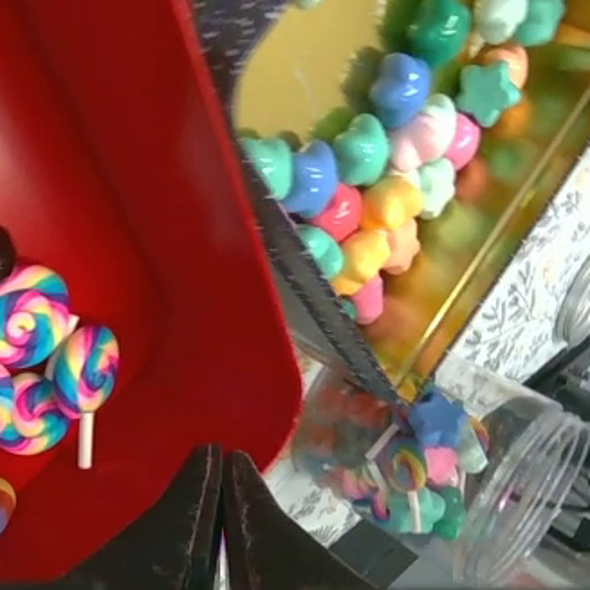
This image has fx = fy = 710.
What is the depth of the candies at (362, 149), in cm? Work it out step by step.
True size ≈ 2.1 cm
Endpoints: (354, 118), (371, 182)
Size in the image = √((371 - 354)² + (182 - 118)²) = 66 px
Distance = focal length · true size / size in the image = 710 · 2.1 / 66 = 22.6 cm
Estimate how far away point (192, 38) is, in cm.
10.7
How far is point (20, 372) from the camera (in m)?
0.19
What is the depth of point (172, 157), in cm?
13.9
